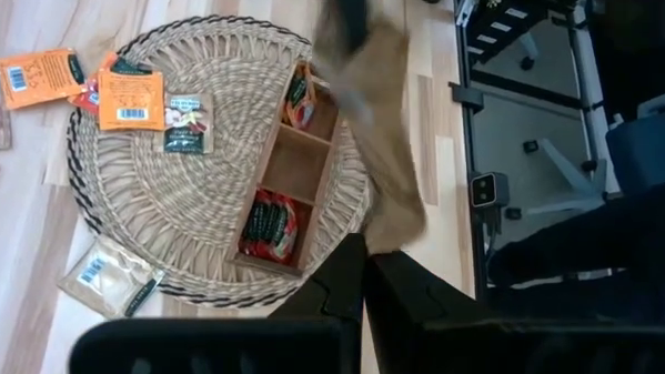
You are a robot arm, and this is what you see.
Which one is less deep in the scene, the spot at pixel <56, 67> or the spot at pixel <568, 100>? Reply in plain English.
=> That's the spot at pixel <56, 67>.
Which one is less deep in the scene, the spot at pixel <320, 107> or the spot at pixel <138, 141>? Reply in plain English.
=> That's the spot at pixel <138, 141>.
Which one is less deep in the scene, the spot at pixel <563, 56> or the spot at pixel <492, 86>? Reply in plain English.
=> That's the spot at pixel <492, 86>.
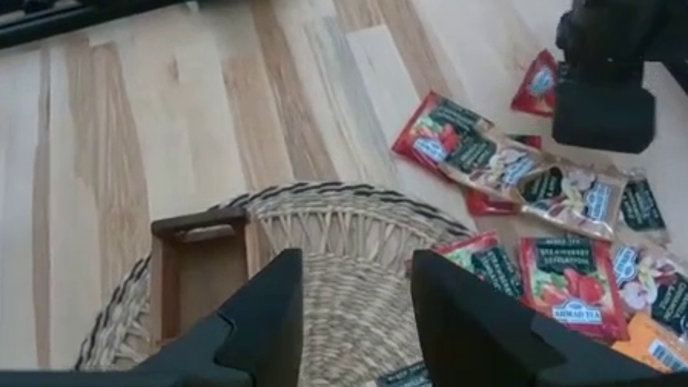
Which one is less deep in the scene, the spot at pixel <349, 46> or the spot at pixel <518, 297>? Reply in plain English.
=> That's the spot at pixel <518, 297>.
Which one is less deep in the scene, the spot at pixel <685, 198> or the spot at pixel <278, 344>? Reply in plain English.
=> That's the spot at pixel <278, 344>.
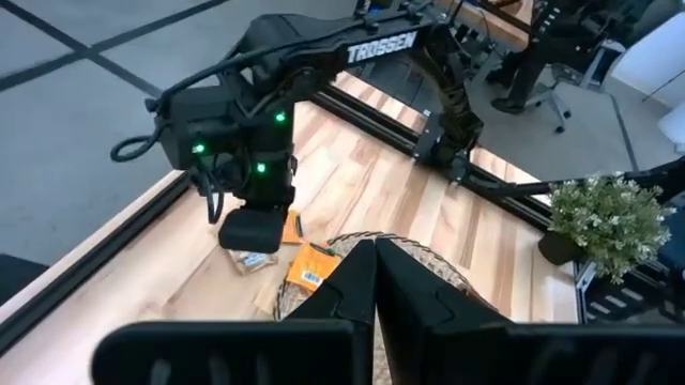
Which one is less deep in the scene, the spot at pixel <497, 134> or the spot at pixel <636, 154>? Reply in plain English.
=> That's the spot at pixel <497, 134>.
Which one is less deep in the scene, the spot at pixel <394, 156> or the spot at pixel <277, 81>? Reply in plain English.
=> That's the spot at pixel <277, 81>.
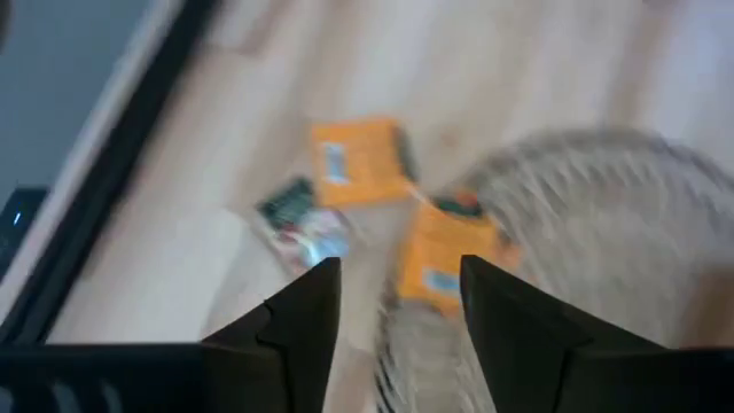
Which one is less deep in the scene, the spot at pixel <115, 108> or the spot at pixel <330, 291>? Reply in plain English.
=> That's the spot at pixel <330, 291>.
